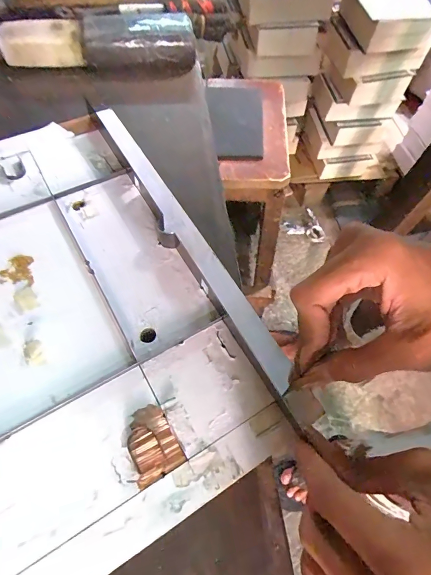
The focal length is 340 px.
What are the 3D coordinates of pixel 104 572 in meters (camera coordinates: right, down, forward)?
(-0.056, 0.144, 0.179)

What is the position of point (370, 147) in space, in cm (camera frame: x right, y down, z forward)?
(52.7, -47.4, 116.0)

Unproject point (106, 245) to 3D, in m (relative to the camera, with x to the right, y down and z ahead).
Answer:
(-0.086, -0.033, 0.269)

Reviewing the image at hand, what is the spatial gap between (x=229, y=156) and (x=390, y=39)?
1.818ft

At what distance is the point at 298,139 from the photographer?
1.224m

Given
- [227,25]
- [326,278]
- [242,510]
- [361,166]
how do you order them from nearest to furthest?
[326,278] < [242,510] < [227,25] < [361,166]

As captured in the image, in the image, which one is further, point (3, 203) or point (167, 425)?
point (3, 203)

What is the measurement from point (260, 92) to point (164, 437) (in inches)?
29.83

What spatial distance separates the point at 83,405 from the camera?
0.215m

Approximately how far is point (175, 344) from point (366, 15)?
113.8cm

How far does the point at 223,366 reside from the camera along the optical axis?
0.232 m

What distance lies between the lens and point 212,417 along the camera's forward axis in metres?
0.217

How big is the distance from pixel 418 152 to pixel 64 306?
58.47 inches

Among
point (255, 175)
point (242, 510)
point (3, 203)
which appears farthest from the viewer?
point (255, 175)

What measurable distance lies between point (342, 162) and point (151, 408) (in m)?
1.182

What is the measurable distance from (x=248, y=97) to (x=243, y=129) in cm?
8.9

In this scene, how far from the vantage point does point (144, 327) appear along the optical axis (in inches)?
9.40

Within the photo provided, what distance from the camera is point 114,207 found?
285mm

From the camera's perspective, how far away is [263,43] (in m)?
0.936

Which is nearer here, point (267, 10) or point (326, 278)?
point (326, 278)

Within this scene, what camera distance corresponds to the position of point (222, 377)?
228 millimetres

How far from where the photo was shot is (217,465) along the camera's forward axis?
20.5cm

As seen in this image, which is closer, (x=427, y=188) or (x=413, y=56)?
(x=427, y=188)
